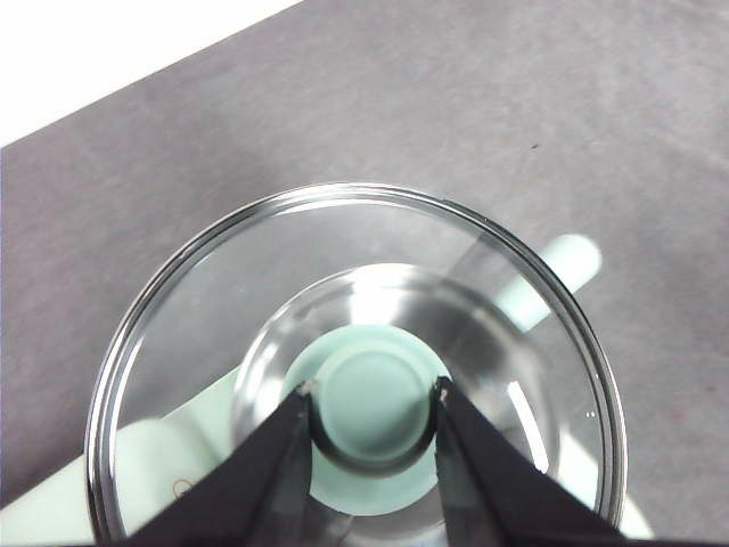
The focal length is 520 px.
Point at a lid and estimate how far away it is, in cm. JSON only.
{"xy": [239, 310], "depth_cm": 40.1}
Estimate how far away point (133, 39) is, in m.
0.47
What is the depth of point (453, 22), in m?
0.55
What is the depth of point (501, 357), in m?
0.19
